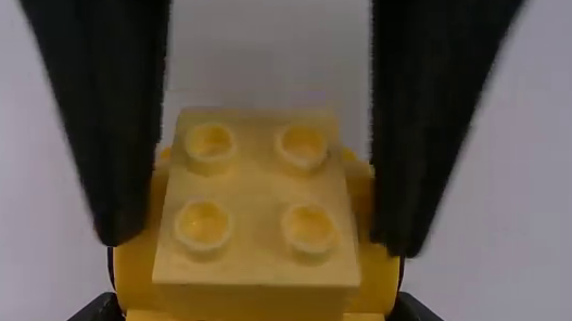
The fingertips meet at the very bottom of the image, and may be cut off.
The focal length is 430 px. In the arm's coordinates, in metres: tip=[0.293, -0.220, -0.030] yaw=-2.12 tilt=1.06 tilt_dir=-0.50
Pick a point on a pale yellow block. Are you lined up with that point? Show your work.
Pale yellow block: at (259, 184)
Spot straight below the gripper: (250, 318)
Error right in the image ≈ 0.006 m
Error up in the image ≈ 0.013 m
Image right, in the arm's axes = (cos(yaw), sin(yaw)) = (cos(-2.12), sin(-2.12)) = (-0.522, -0.853)
Image up, in the arm's axes = (-sin(yaw), cos(yaw)) = (0.853, -0.522)
Move = error right · image right + error up · image up = 0.006 · (-0.522, -0.853) + 0.013 · (0.853, -0.522) = (0.008, -0.012) m
New position = tip + move = (0.293, -0.220) + (0.008, -0.012) = (0.301, -0.232) m
Length of the move = √(0.008² + (-0.012)²) = 0.014 m
Lined up (within 0.02 m)? 0.014 < 0.02, so yes
